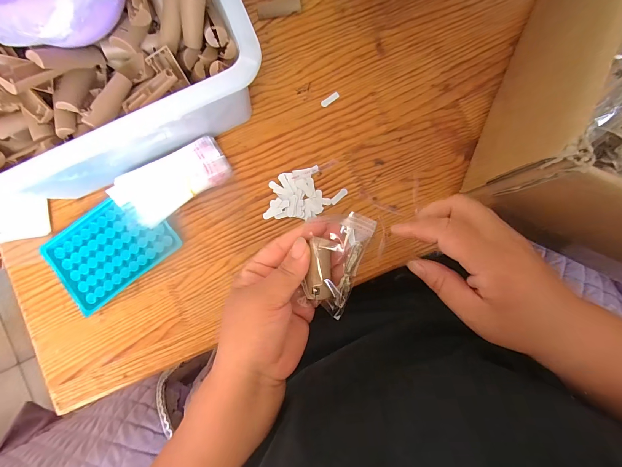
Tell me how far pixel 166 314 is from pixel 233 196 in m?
0.151

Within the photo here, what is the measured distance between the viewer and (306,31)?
1.128ft

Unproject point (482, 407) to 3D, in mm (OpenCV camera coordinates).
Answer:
(138, 140, 240)

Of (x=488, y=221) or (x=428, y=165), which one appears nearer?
(x=488, y=221)

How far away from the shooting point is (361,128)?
33.7 cm

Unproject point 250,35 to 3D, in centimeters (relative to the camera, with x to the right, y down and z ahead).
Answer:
(-4.6, -15.2, 22.9)

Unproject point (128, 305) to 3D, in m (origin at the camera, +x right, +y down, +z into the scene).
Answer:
(-0.204, 0.080, 0.334)

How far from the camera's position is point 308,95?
34.1 centimetres

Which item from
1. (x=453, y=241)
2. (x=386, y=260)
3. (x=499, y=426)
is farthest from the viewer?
(x=386, y=260)

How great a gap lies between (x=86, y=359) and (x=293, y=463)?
0.276 metres

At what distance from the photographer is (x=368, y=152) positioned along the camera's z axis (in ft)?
1.103

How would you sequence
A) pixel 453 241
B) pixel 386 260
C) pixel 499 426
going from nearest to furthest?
pixel 453 241 → pixel 499 426 → pixel 386 260

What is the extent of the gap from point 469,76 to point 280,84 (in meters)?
0.215

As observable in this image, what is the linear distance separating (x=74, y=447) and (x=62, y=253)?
372 millimetres

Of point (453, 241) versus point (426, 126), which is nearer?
point (453, 241)

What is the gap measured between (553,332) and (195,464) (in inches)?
10.35

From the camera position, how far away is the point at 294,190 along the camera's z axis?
33.3 centimetres

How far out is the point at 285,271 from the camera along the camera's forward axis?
9.02 inches

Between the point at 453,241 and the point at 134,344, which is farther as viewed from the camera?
the point at 134,344

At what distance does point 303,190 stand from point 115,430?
50.2 cm

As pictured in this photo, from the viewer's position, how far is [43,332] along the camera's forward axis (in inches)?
13.08

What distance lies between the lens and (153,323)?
33.2 cm

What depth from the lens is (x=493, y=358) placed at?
0.255 metres
